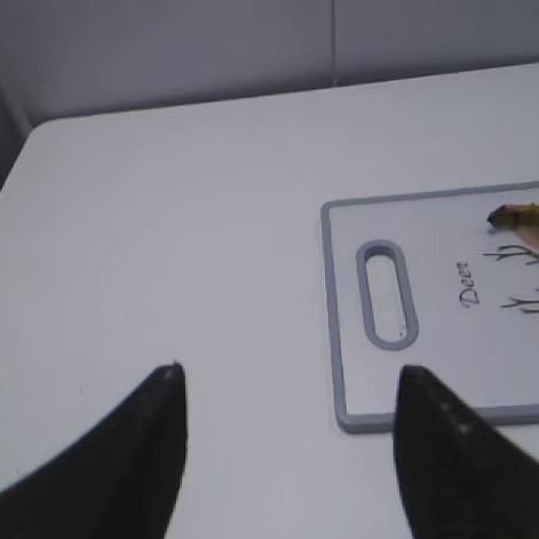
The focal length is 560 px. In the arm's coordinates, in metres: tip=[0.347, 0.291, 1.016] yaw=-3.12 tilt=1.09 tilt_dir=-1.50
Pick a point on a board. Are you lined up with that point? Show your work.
Board: pixel (343, 345)
Where the gripper would land, going straight down: below the image
Gap right in the image ≈ 0.022 m
Gap up in the image ≈ 0.178 m
Image right, in the arm's axes = (cos(yaw), sin(yaw)) = (cos(-3.12), sin(-3.12)) = (-1.000, -0.022)
Image up, in the arm's axes = (-sin(yaw), cos(yaw)) = (0.022, -1.000)
Move = gap right * image right + gap up * image up = 0.022 * (-1.000, -0.022) + 0.178 * (0.022, -1.000) = (-0.018, -0.178) m
Target = tip + move = (0.347, 0.291) + (-0.018, -0.178) = (0.329, 0.113) m
Length of the move = sqrt((-0.018)^2 + (-0.178)^2) = 0.179 m
Lined up (within 0.02 m)? 0.179 >= 0.02, so no
